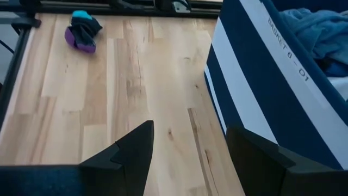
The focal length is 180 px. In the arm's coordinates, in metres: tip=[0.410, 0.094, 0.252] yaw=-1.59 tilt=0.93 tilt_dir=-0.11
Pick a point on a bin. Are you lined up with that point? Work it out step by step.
Bin: at (255, 81)
Going straight down, the gripper lands at: (163, 182)
Error right in the image ≈ 0.120 m
Error up in the image ≈ 0.114 m
Image right, in the arm's axes = (cos(yaw), sin(yaw)) = (cos(-1.59), sin(-1.59)) = (-0.019, -1.000)
Image up, in the arm's axes = (-sin(yaw), cos(yaw)) = (1.000, -0.019)
Move = error right * image right + error up * image up = 0.120 * (-0.019, -1.000) + 0.114 * (1.000, -0.019) = (0.112, -0.122) m
New position = tip + move = (0.410, 0.094) + (0.112, -0.122) = (0.522, -0.028) m
Length of the move = sqrt(0.112^2 + (-0.122)^2) = 0.166 m
Lined up (within 0.02 m)? 0.166 >= 0.02, so no
